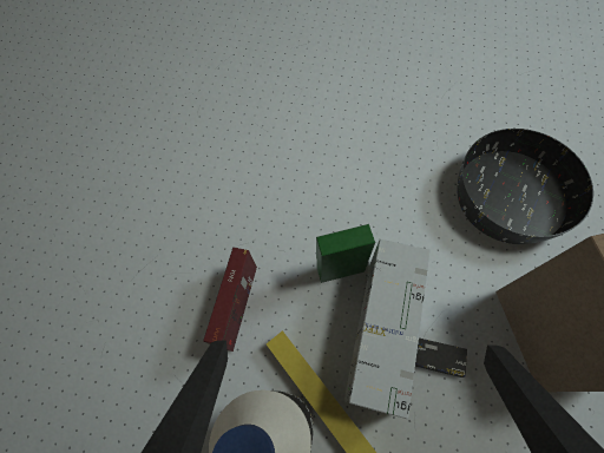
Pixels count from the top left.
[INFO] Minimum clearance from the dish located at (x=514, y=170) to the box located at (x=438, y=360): 13 centimeters
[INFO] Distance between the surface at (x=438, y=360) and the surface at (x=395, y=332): 8 centimeters
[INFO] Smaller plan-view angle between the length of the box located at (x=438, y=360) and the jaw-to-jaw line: 12°
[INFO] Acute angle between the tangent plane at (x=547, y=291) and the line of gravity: 0°
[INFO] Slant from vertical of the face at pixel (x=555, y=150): 7°
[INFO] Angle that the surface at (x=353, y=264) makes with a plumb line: 0°
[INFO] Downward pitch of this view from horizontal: 66°
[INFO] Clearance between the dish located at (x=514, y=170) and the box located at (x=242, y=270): 24 centimeters
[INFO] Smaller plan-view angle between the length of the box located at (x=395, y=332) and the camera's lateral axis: 76°
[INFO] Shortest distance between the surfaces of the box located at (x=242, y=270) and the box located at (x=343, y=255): 7 centimeters
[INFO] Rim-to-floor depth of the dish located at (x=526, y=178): 4 centimeters
